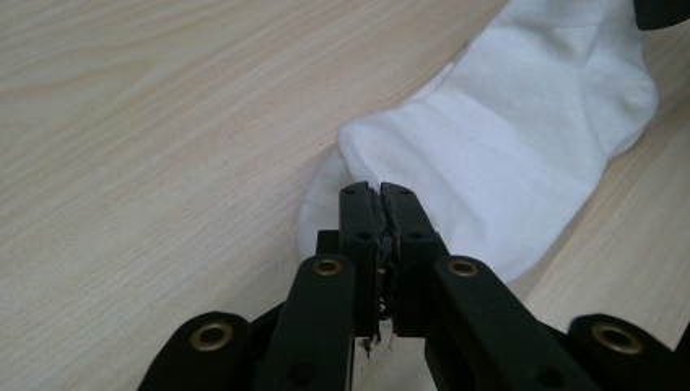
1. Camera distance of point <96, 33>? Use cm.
17.3
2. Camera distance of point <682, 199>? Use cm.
16.5
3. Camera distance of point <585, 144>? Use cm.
14.9
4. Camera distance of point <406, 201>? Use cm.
9.4
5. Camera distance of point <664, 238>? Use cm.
15.5
